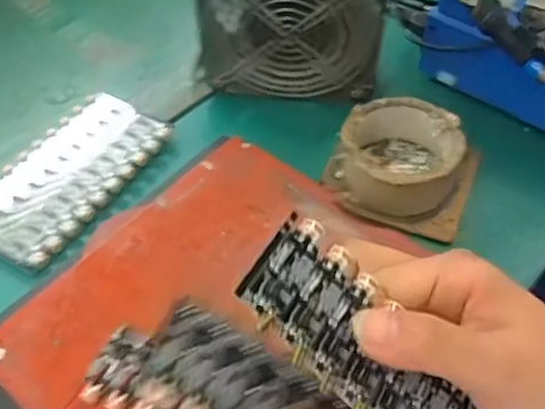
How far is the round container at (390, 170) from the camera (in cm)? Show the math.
Edge pixels: (337, 140), (472, 185)
Physical size ≈ 11.0 cm
Apparent size = sqrt((472 - 337)^2 + (185 - 140)^2) = 142 px
Focal length ≈ 660 px
Depth = focal length * physical size / apparent size = 660 * 11.0 / 142 = 51.1 cm
